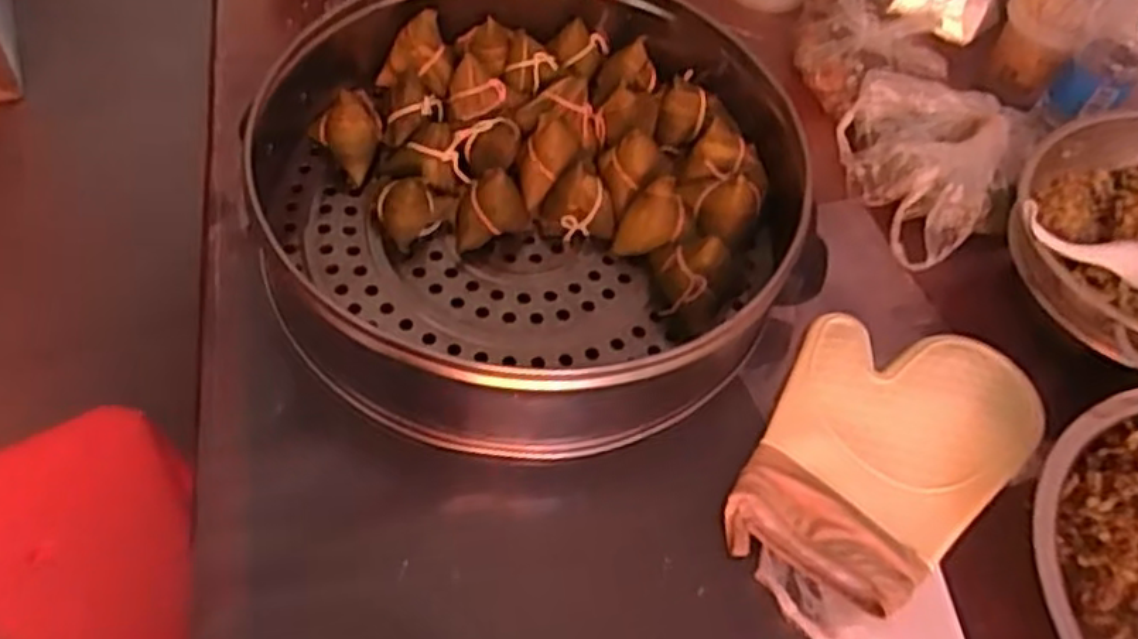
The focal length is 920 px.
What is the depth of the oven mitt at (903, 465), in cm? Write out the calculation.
Edges: (984, 343), (858, 609)
Actual span ~ 22.9 cm
Span in pixels = sqrt((984 - 858)**2 + (609 - 343)**2) = 294 px
Depth = focal length * actual span / span in pixels = 920 * 22.9 / 294 = 71.7 cm
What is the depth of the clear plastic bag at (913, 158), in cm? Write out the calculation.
Edges: (919, 77), (919, 272)
Actual span ~ 18.4 cm
Span in pixels = 272 - 77 = 195 px
Depth = focal length * actual span / span in pixels = 920 * 18.4 / 195 = 86.8 cm
